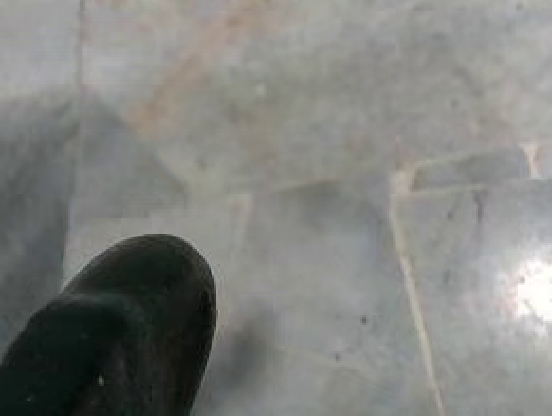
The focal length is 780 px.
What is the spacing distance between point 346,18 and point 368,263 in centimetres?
21.2

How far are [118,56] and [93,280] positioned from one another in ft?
2.046

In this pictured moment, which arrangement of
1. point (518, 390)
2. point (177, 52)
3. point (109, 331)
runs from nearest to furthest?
point (109, 331) → point (518, 390) → point (177, 52)

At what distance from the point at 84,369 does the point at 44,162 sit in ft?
2.111

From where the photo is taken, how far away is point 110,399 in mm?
72

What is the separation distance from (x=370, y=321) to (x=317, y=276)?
0.190ft

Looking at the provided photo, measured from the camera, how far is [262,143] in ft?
2.170

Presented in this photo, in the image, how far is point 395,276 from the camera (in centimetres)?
63.1

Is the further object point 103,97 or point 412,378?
point 103,97

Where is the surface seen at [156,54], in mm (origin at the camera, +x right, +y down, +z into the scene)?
(-99, -131, 684)

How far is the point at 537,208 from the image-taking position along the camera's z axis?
62.1 centimetres

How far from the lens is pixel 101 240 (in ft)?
2.207

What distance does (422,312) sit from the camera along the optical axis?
0.623 metres

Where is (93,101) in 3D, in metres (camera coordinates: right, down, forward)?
(-0.152, -0.090, 0.687)

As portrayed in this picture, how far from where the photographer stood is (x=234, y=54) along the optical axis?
67.4 cm

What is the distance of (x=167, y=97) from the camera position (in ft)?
2.225

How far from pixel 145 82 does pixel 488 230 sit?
0.317 meters

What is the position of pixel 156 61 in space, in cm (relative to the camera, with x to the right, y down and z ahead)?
(-9.9, -12.4, 68.3)

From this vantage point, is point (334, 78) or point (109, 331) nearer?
point (109, 331)

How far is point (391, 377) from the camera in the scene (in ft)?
2.035

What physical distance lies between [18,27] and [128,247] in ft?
2.151

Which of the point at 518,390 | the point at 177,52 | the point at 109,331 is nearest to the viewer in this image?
the point at 109,331

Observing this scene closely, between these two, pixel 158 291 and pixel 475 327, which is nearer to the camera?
pixel 158 291
